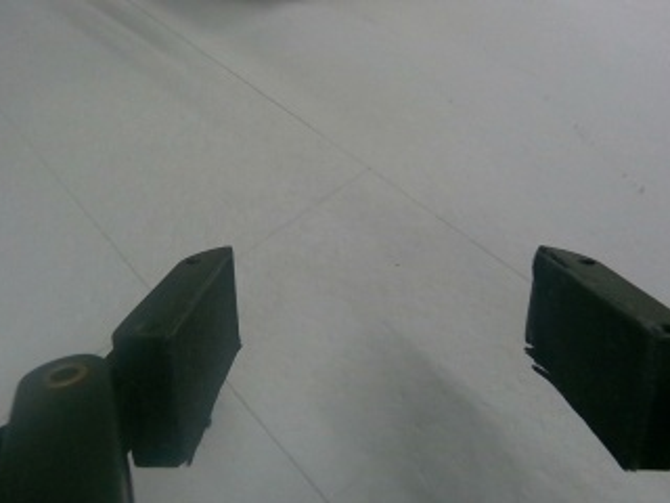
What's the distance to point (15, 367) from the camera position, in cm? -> About 13 cm.
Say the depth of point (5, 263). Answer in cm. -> The depth is 16 cm.
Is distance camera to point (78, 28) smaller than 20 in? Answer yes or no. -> Yes.
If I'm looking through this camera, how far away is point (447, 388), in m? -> 0.13 m.
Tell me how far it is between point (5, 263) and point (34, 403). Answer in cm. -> approx 12 cm
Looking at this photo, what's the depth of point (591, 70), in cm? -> About 24 cm.
